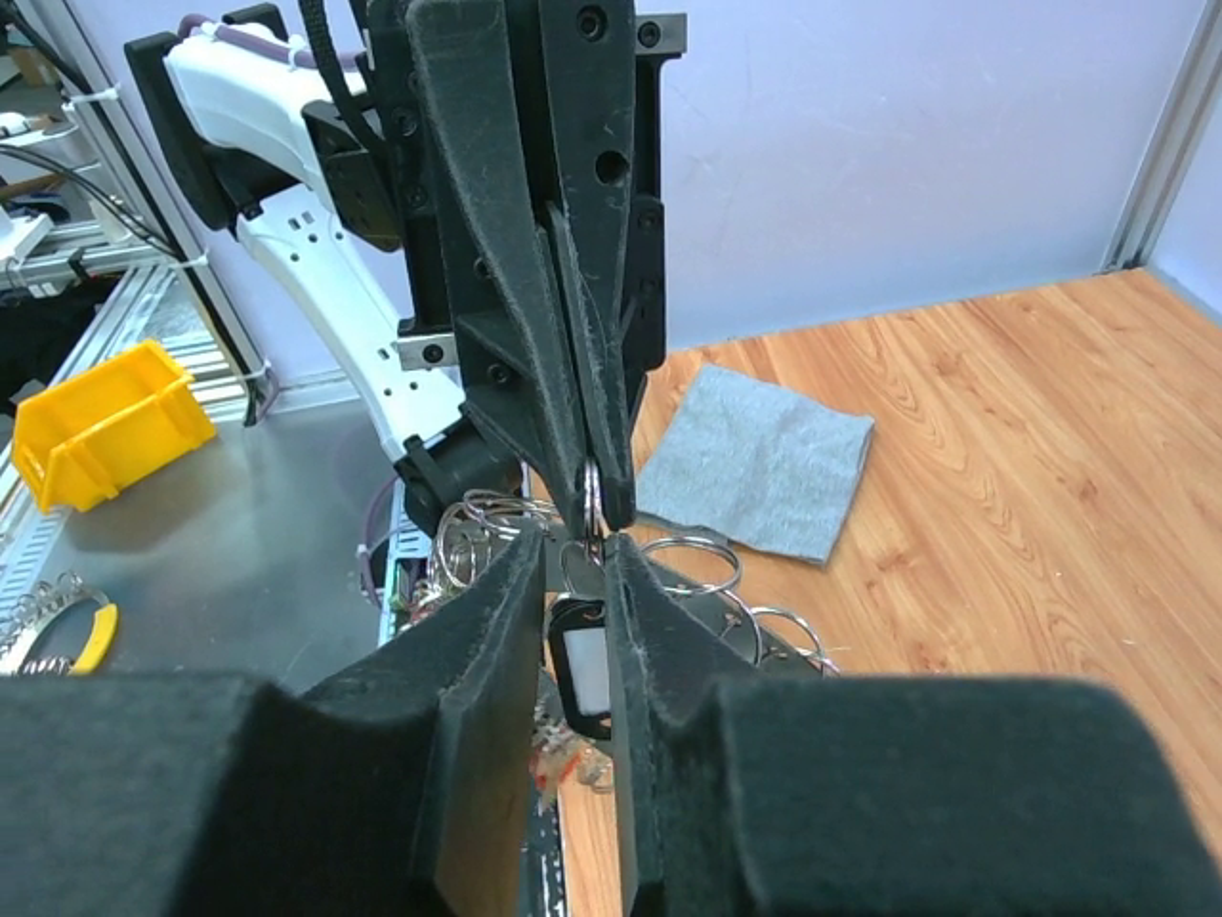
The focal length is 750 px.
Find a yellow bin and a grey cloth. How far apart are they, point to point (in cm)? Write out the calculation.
Yellow bin: at (117, 421), depth ≈ 71.0 cm
Grey cloth: at (757, 463), depth ≈ 64.6 cm
Offset across the image ≈ 60.4 cm
Depth offset = 71.0 - 64.6 = 6.4 cm
Total distance = sqrt(offset across the image^2 + depth offset^2) = sqrt(60.4^2 + 6.4^2) = 60.7 cm
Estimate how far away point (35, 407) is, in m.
0.759
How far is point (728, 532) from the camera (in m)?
0.611
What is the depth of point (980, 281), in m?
0.890
